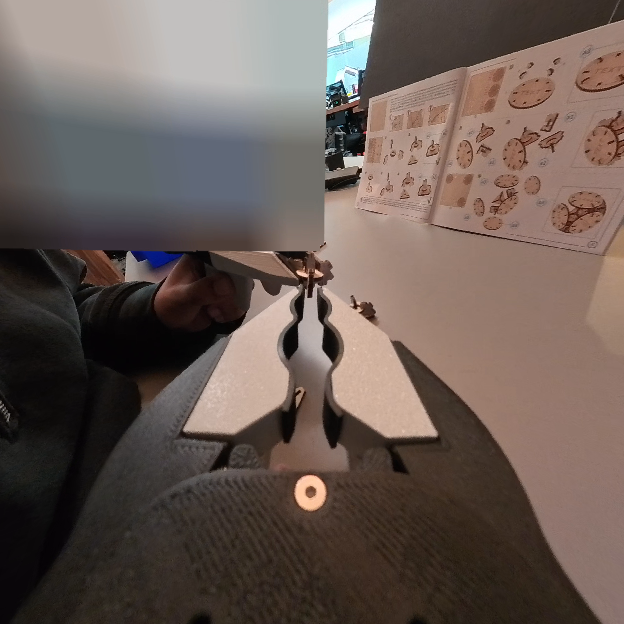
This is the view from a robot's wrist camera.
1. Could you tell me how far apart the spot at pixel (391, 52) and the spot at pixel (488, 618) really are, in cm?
57.6
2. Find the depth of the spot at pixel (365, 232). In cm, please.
41.2
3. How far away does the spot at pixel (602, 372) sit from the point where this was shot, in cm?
16.4
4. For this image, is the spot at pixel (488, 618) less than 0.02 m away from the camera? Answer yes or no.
No
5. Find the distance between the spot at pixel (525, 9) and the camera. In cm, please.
26.0
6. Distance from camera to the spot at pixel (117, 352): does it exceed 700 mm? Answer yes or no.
No
